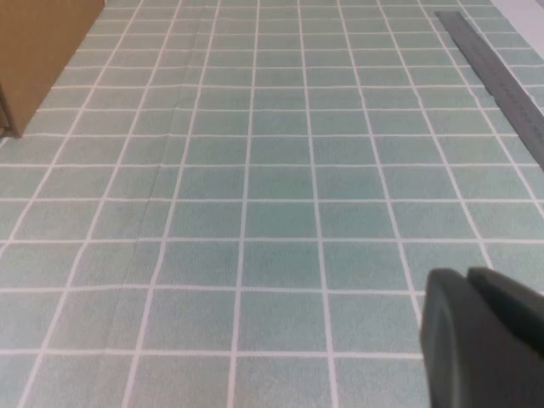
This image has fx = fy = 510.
In this image, the depth of the point at (x=313, y=134) is roughly 15.7 inches.
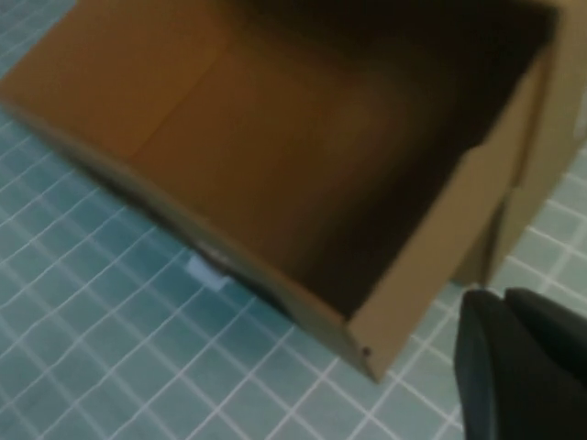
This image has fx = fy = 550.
In this image, the depth of the point at (x=333, y=424) is roughly 17.3 inches.
